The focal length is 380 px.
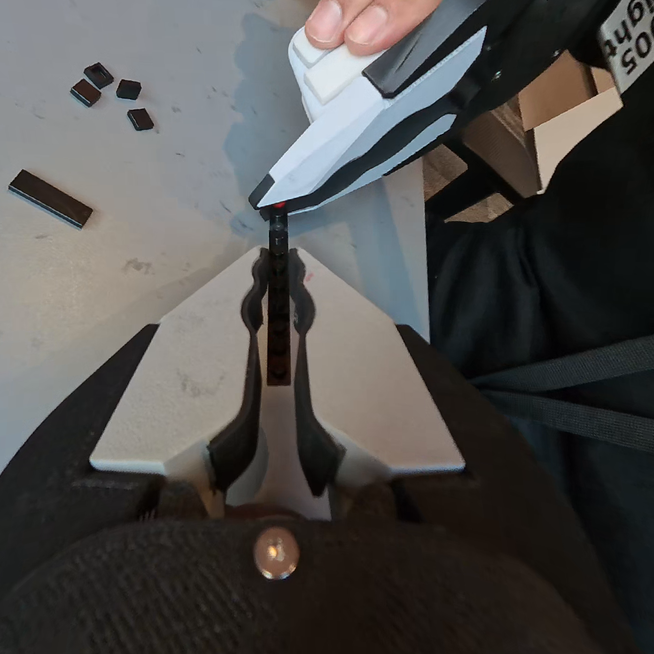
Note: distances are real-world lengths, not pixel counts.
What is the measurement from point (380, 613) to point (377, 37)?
159 mm

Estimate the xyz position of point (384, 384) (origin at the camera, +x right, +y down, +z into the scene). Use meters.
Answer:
(0.011, 0.011, 0.083)

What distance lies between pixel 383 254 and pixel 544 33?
0.127 metres

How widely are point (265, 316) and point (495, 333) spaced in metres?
0.194

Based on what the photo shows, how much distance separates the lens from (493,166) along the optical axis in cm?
45.6

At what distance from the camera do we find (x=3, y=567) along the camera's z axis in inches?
1.98

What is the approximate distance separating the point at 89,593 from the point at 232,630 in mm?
18

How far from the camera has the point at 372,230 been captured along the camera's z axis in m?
0.240

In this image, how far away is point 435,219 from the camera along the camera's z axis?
0.446 metres

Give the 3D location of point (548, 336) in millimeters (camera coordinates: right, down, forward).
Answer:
(142, 3, 269)

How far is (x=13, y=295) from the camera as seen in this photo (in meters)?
0.105

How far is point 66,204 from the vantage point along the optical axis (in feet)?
0.380

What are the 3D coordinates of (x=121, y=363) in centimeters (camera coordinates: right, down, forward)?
(-4.6, 0.8, 8.0)

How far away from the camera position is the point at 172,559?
0.050 m

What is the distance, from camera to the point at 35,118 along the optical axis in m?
0.115

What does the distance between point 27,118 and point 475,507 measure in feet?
0.554

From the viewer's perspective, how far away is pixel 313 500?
0.557ft

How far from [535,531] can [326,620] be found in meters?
0.034
